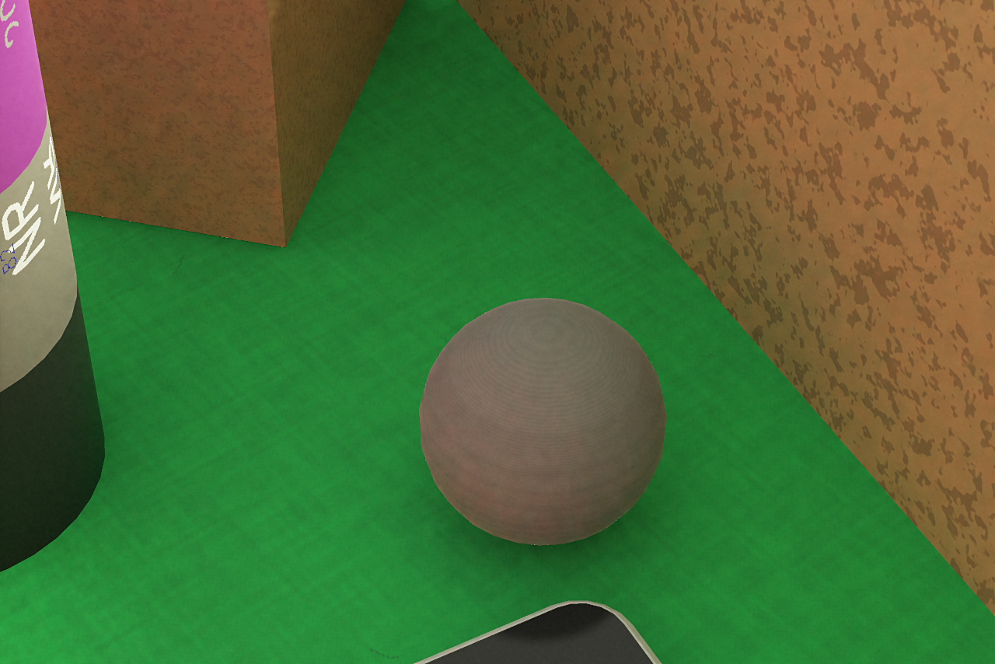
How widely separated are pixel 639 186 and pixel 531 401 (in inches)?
4.16

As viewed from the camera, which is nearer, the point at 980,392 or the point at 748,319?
the point at 980,392

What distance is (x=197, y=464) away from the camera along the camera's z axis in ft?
1.17

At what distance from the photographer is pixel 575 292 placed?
39.3 centimetres

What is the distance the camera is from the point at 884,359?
13.41 inches

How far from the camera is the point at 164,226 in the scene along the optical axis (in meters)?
0.40

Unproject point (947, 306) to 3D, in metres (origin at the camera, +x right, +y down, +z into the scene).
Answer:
(0.074, -0.004, 0.318)

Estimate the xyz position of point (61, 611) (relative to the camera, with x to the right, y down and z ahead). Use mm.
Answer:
(-75, 48, 331)

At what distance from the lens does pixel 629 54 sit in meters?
0.39

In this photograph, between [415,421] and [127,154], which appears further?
[127,154]

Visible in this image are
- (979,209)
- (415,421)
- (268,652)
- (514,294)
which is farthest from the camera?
(514,294)

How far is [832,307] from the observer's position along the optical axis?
13.83 inches

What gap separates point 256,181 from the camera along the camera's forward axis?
0.39 m

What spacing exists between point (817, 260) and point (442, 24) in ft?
0.47

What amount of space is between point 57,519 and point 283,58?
0.327 feet

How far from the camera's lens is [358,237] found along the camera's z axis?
40.4 centimetres

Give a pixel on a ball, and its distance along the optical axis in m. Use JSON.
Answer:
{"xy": [542, 421], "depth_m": 0.314}
